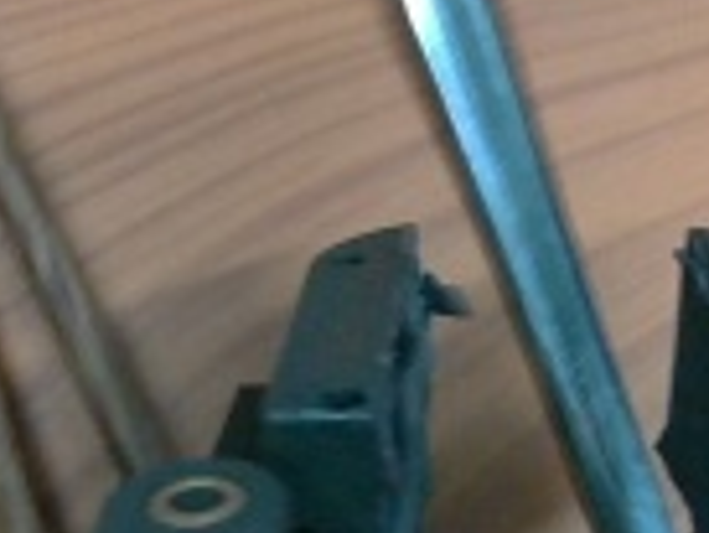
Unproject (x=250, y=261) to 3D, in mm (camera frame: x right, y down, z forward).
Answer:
(-11, 0, 123)

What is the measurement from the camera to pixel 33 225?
120 mm

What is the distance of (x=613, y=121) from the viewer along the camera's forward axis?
133 millimetres

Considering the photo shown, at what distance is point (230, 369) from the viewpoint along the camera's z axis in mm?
119

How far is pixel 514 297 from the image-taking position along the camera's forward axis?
4.91 inches

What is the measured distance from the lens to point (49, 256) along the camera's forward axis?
119mm

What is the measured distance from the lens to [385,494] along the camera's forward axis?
0.07m

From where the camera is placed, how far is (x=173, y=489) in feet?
0.24

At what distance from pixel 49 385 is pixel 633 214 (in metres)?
0.07

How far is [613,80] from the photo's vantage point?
0.443 feet

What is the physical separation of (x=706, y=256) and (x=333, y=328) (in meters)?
0.03

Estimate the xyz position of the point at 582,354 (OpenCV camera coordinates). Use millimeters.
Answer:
(25, 10, 123)

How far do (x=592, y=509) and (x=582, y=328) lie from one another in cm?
2.0

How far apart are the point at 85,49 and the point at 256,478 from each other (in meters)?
0.07

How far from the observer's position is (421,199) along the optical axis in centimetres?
12.7

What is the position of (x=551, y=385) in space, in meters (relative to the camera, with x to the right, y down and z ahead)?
(0.022, 0.013, 0.122)
